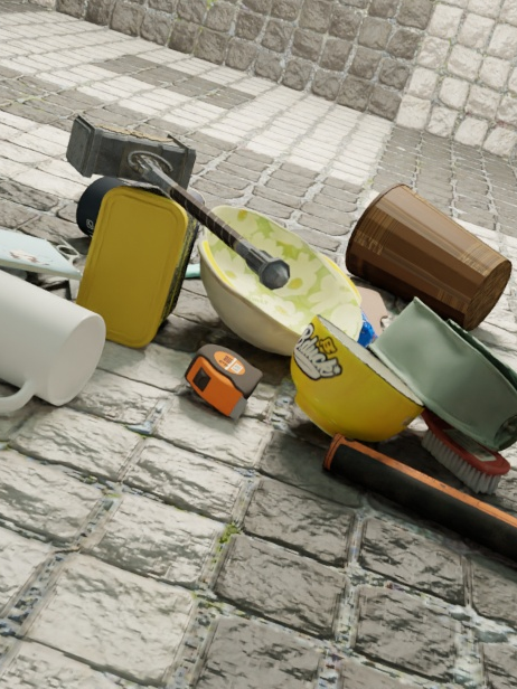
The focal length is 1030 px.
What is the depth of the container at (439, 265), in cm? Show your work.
Edge pixels: (359, 217), (494, 307)
Actual span ≈ 19.9 cm
Span in pixels = √((494 − 359)² + (307 − 217)²) = 162 px
Distance from the camera = focal length × actual span / span in pixels = 1030 × 19.9 / 162 = 126.5 cm
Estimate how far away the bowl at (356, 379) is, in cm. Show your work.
Edge pixels: (298, 340), (397, 434)
Actual span ≈ 11.3 cm
Span in pixels = √((397 − 298)² + (434 − 340)²) = 137 px
Distance from the camera = focal length × actual span / span in pixels = 1030 × 11.3 / 137 = 85.0 cm
